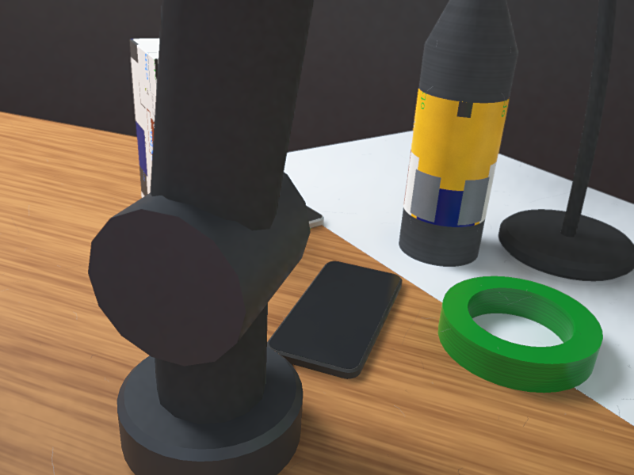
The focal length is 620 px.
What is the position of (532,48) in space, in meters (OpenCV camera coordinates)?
(0.331, -0.289, 0.943)

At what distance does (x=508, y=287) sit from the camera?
483 millimetres

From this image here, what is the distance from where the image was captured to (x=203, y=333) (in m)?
0.274

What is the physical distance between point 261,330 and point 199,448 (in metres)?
0.065

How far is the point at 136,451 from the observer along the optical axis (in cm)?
31.4

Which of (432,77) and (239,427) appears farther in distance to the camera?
(432,77)

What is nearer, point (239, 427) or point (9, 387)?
point (239, 427)

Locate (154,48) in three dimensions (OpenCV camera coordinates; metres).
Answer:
(-0.141, -0.163, 0.532)

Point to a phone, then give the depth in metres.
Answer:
[337, 319], 0.459 metres

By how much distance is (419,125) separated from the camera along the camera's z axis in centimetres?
52.5

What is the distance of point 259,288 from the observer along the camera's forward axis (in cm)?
27.4

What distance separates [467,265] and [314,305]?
16.8cm

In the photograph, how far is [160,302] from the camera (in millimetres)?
274

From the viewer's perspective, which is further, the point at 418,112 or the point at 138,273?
the point at 418,112

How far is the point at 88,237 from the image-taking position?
0.571 m

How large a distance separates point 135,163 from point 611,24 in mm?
528

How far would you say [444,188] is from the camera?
526 millimetres

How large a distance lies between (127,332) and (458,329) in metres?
0.233
